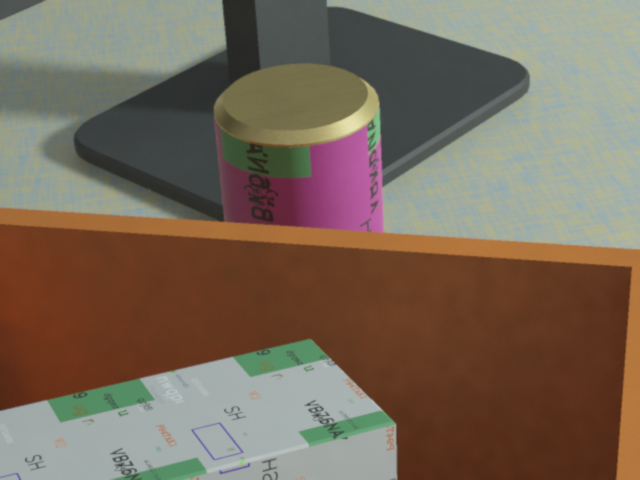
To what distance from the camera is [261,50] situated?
0.825m

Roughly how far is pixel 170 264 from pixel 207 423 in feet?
0.352

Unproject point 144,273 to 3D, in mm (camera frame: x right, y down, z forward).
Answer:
(-62, 12, 550)

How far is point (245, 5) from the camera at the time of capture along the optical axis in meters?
0.815

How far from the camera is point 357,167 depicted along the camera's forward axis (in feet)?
1.999

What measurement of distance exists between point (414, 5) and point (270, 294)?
18.76 inches

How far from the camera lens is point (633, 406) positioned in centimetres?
44.7

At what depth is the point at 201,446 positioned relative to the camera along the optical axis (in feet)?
1.438

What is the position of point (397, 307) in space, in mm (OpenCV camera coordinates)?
(27, 23, 535)

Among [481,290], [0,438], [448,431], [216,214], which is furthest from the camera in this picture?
[216,214]

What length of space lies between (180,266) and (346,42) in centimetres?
40.0

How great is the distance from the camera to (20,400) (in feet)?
1.953

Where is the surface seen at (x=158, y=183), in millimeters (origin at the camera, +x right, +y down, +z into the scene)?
(-82, -29, 794)

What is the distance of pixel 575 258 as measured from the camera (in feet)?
1.683

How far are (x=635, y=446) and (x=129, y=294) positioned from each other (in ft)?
0.666

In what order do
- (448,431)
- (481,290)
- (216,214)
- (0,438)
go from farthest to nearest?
1. (216,214)
2. (448,431)
3. (481,290)
4. (0,438)

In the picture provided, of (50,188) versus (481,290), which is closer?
(481,290)

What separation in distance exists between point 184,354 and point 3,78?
40.9 cm

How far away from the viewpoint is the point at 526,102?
86.4 cm

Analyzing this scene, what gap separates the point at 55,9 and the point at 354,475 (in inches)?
24.71

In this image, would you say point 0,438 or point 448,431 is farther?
point 448,431

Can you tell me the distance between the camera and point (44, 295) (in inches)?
22.24
